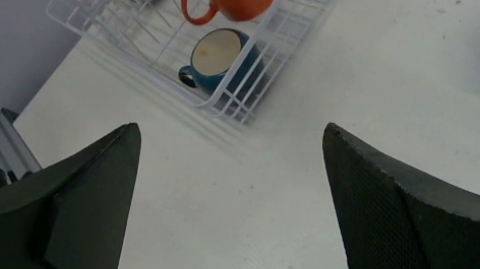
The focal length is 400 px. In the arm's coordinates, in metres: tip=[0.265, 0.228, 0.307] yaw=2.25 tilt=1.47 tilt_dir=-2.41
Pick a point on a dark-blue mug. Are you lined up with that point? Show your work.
Dark-blue mug: at (215, 55)
Spot straight below the gripper: (381, 250)
Offset right in the image ≈ -0.125 m
Offset up in the image ≈ 0.201 m
Image right, in the arm's axes = (cos(yaw), sin(yaw)) = (cos(2.25), sin(2.25)) = (-0.628, 0.778)
Image up, in the arm's axes = (-sin(yaw), cos(yaw)) = (-0.778, -0.628)
Move = offset right × image right + offset up × image up = -0.125 × (-0.628, 0.778) + 0.201 × (-0.778, -0.628) = (-0.078, -0.223) m
Goal = tip + move = (0.265, 0.228) + (-0.078, -0.223) = (0.187, 0.005) m
Length of the move = √((-0.078)² + (-0.223)²) = 0.236 m
Lined up (within 0.02 m)? 0.236 ≥ 0.02, so no
